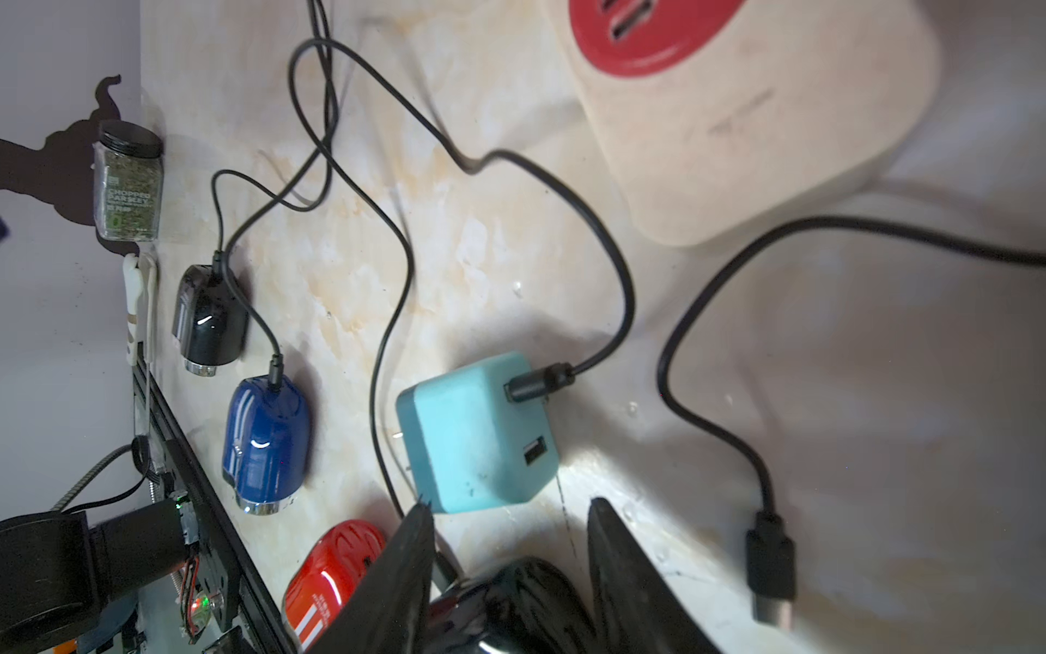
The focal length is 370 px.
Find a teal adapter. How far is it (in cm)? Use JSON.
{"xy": [481, 446], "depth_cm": 10.9}
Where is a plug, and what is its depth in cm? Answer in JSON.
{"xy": [768, 543], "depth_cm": 8.6}
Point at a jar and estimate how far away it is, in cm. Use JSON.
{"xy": [128, 148], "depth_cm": 35.0}
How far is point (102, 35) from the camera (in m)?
0.421
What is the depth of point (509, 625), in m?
0.108
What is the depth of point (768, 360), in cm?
8.7
